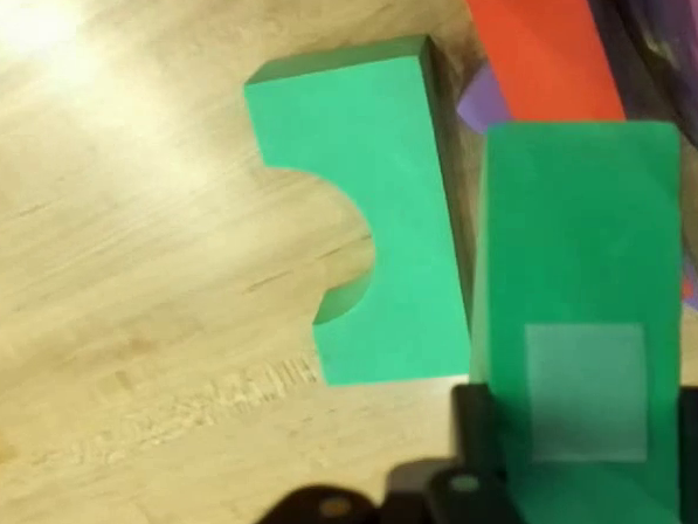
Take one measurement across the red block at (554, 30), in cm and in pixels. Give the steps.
Real size ≈ 3.8 cm
Opposite edges: (485, 54), (593, 17)
Apparent size = √((593 − 485)² + (54 − 17)²) = 114 px
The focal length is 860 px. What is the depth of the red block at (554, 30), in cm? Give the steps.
Depth = focal length × real size ÷ apparent size = 860 × 3.8 ÷ 114 = 28.7 cm
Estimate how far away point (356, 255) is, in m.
0.428
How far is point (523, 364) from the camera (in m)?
0.156
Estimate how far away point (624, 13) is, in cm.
31.3
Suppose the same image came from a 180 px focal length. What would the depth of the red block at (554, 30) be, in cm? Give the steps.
Depth = focal length × real size ÷ apparent size = 180 × 3.8 ÷ 114 = 6.0 cm
